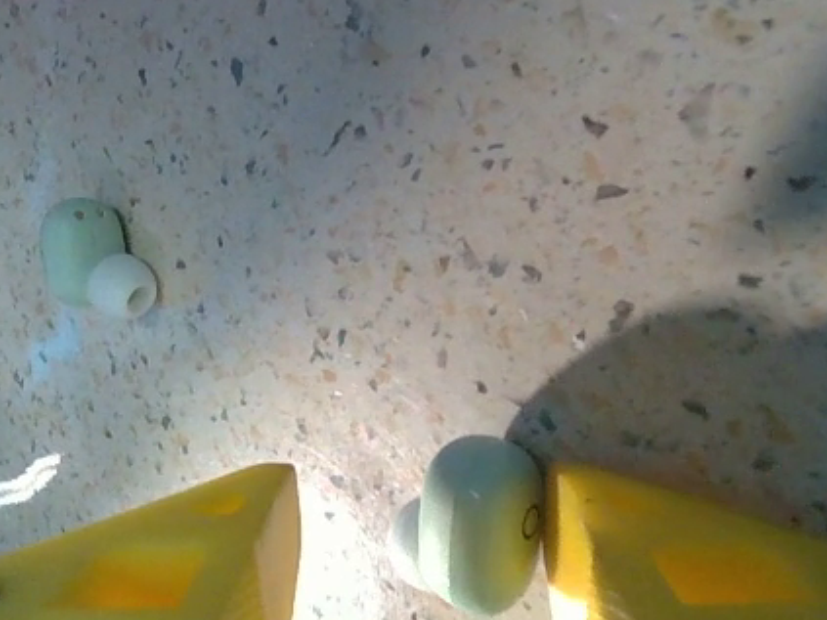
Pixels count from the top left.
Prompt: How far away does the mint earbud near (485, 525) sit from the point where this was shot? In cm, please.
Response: 8.9 cm

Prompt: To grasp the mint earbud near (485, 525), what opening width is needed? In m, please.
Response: 0.016 m

